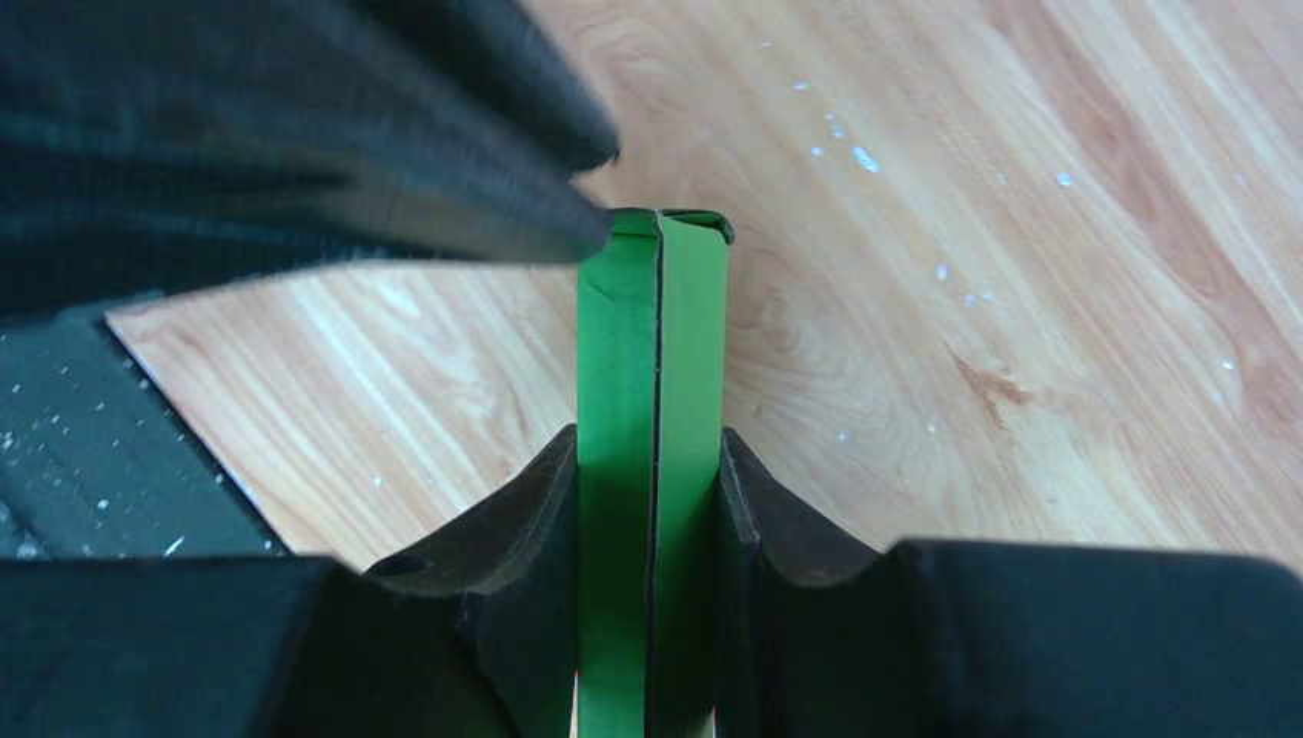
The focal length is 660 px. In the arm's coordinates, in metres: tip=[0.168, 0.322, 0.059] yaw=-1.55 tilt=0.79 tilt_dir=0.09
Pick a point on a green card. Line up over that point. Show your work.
Green card: at (653, 283)
Going straight down, the gripper lands at: (637, 413)
Offset right in the picture ≈ 0.012 m
Offset up in the picture ≈ 0.035 m
Picture right, in the arm's axes = (cos(yaw), sin(yaw)) = (cos(-1.55), sin(-1.55)) = (0.021, -1.000)
Picture up, in the arm's axes = (-sin(yaw), cos(yaw)) = (1.000, 0.021)
Move = offset right × picture right + offset up × picture up = 0.012 × (0.021, -1.000) + 0.035 × (1.000, 0.021) = (0.035, -0.011) m
Target = tip + move = (0.168, 0.322) + (0.035, -0.011) = (0.203, 0.311) m
Length of the move = √(0.035² + (-0.011)²) = 0.037 m
Already lined up (within 0.02 m)? 0.037 ≥ 0.02, so no
